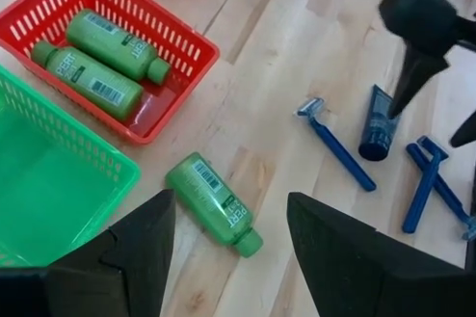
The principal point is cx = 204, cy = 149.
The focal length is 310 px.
What are the camera-frame x, y, z coordinates of the blue handle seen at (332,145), in centimeters? The axes are x right, y down, z forward.
Answer:
[13.5, -0.5, 32.7]
